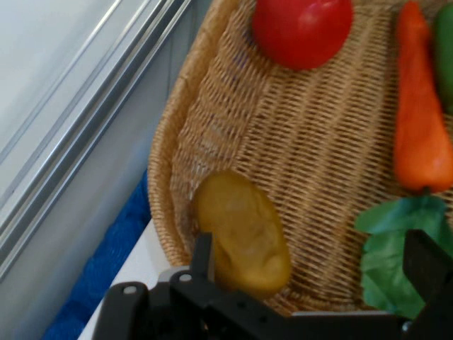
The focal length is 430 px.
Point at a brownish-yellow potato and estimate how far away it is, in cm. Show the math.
Position in the image: (233, 210)
Edge pixels: (222, 172), (263, 298)
Apparent size = sqrt((263 - 222)^2 + (298 - 172)^2) = 133 px
Real size ≈ 8.8 cm
Depth = focal length * real size / apparent size = 430 * 8.8 / 133 = 28.5 cm
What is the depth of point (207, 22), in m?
0.327
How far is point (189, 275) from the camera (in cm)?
13.1
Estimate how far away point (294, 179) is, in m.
0.342
